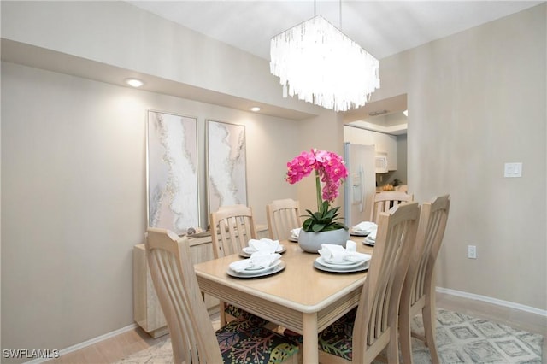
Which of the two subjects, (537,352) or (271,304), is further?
(537,352)

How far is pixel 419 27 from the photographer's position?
274 centimetres

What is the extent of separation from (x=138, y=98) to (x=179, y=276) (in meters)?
2.13

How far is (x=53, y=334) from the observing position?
209 cm

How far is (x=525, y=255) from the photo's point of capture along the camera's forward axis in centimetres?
254

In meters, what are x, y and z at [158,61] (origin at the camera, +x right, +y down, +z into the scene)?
(-0.92, -0.96, 2.33)

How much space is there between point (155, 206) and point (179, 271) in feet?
5.88

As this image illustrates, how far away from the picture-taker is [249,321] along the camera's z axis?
1.54m

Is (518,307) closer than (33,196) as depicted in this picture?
No

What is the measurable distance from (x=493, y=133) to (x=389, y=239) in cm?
228

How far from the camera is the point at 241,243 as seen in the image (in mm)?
2062

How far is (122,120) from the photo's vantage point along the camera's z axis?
249 centimetres

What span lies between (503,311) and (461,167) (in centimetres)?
133

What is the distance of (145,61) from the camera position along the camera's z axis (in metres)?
2.25

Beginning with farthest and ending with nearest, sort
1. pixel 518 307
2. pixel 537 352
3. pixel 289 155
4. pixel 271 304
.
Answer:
1. pixel 289 155
2. pixel 518 307
3. pixel 537 352
4. pixel 271 304

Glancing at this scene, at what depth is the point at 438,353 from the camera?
1.96 meters

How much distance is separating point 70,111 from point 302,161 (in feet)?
6.06

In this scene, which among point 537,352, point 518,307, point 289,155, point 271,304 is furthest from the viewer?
point 289,155

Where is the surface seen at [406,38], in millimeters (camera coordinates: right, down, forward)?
(1348, -1452, 2943)

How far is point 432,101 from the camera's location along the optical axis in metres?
3.05

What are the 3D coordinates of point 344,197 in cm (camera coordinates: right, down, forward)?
(106, 24, 432)

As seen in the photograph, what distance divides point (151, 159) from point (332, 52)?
176 cm

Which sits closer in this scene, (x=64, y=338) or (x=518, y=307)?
(x=64, y=338)
